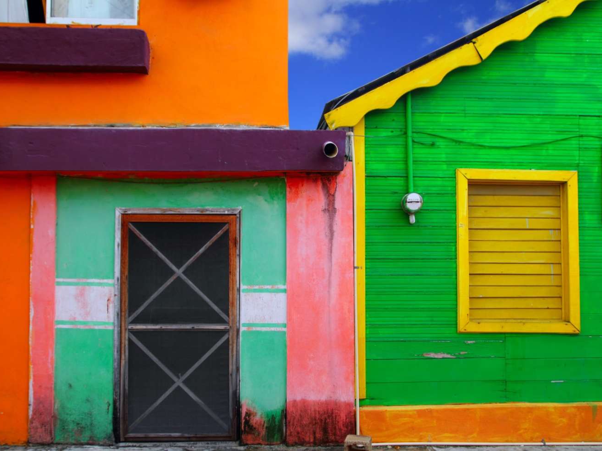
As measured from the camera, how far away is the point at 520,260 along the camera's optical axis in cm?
537

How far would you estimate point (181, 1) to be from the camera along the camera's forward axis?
5120 mm

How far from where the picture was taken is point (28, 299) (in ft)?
16.4

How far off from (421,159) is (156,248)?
2.92m

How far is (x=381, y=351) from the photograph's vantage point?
5.15 m

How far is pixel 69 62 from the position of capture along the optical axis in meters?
4.94

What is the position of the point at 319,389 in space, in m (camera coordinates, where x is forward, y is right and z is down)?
(5.04, 0.19, 1.67)

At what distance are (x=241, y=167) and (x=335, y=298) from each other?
1632 mm

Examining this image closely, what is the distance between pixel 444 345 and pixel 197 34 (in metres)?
4.12

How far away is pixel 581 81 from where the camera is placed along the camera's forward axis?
539 cm

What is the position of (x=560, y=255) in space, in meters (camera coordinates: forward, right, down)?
(5.40, 2.81, 0.32)

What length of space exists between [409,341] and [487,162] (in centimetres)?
206

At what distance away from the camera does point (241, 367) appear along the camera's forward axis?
503cm

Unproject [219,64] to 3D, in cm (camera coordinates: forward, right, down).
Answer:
(515, -84, -167)

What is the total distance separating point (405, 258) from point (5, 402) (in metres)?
4.29

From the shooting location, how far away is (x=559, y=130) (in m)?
5.34

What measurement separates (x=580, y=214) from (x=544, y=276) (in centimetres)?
76

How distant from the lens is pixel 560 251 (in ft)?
17.7
